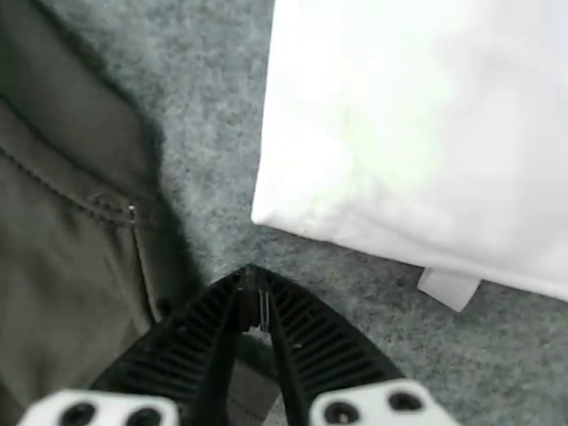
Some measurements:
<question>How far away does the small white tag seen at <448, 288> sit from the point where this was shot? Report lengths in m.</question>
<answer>0.114</answer>
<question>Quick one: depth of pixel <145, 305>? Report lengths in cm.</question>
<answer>10.2</answer>
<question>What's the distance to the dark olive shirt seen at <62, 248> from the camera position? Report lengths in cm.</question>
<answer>10.1</answer>
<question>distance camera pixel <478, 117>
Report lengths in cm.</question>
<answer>9.9</answer>
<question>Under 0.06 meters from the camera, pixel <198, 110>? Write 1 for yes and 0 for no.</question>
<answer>0</answer>
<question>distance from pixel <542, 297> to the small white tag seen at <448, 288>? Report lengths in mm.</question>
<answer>29</answer>
